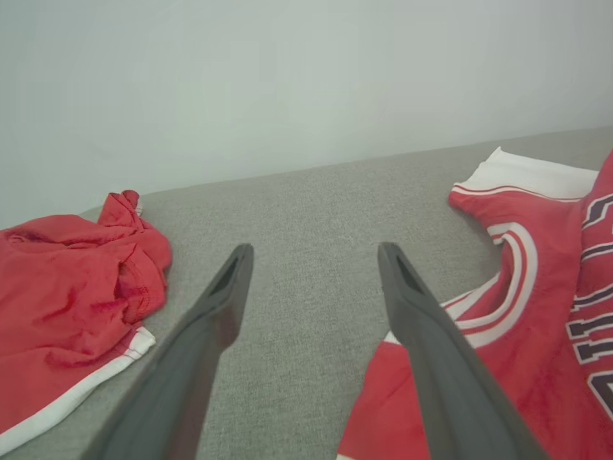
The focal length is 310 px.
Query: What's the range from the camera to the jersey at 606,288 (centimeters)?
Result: 17.7
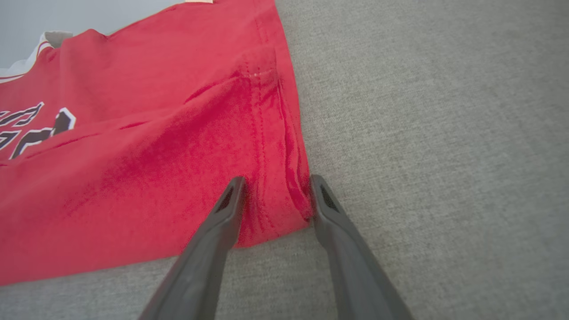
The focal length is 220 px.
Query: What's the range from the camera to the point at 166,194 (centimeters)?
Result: 12.0
